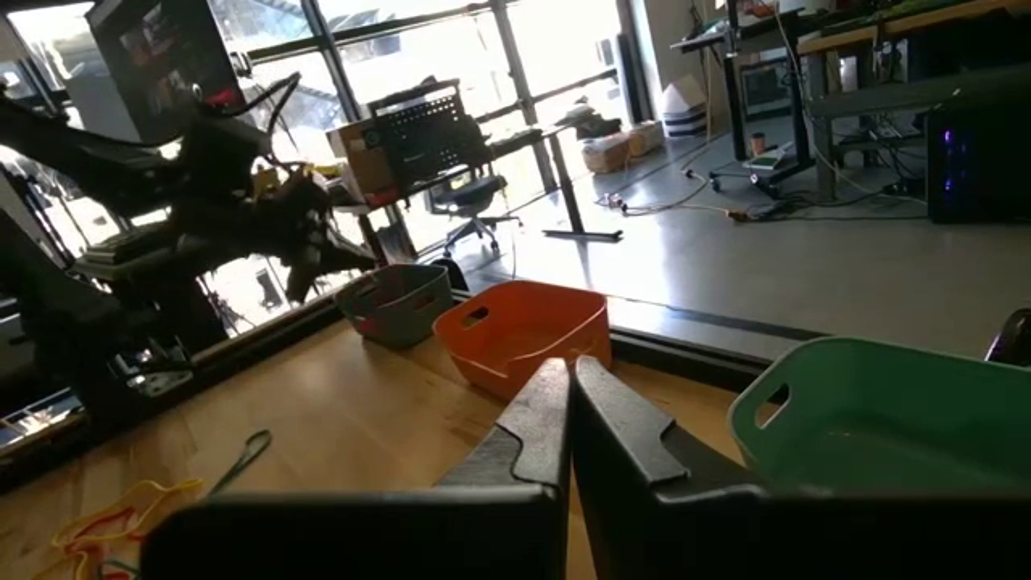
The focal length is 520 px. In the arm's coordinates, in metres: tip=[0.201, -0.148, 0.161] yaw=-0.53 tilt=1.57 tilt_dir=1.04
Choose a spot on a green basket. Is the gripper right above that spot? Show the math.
Green basket: pixel (899, 419)
Spot straight below the gripper: below the picture
Gap right in the picture ≈ 0.152 m
Gap up in the picture ≈ 0.136 m
Picture right, in the arm's axes = (cos(yaw), sin(yaw)) = (cos(-0.53), sin(-0.53)) = (0.863, -0.506)
Picture up, in the arm's axes = (-sin(yaw), cos(yaw)) = (0.506, 0.863)
Move = gap right · picture right + gap up · picture up = 0.152 · (0.863, -0.506) + 0.136 · (0.506, 0.863) = (0.200, 0.040) m
Target = tip + move = (0.201, -0.148) + (0.200, 0.040) = (0.401, -0.108) m
Length of the move = √(0.200² + 0.040²) = 0.204 m
Lined up (within 0.02 m)? 0.204 ≥ 0.02, so no
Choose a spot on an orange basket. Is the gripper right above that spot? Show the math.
Orange basket: pixel (527, 323)
Spot straight below the gripper: below the picture
Gap right in the picture ≈ -0.051 m
Gap up in the picture ≈ 0.377 m
Picture right, in the arm's axes = (cos(yaw), sin(yaw)) = (cos(-0.53), sin(-0.53)) = (0.863, -0.506)
Picture up, in the arm's axes = (-sin(yaw), cos(yaw)) = (0.506, 0.863)
Move = gap right · picture right + gap up · picture up = -0.051 · (0.863, -0.506) + 0.377 · (0.506, 0.863) = (0.147, 0.351) m
Target = tip + move = (0.201, -0.148) + (0.147, 0.351) = (0.348, 0.203) m
Length of the move = √(0.147² + 0.351²) = 0.381 m
Lined up (within 0.02 m)? 0.381 ≥ 0.02, so no
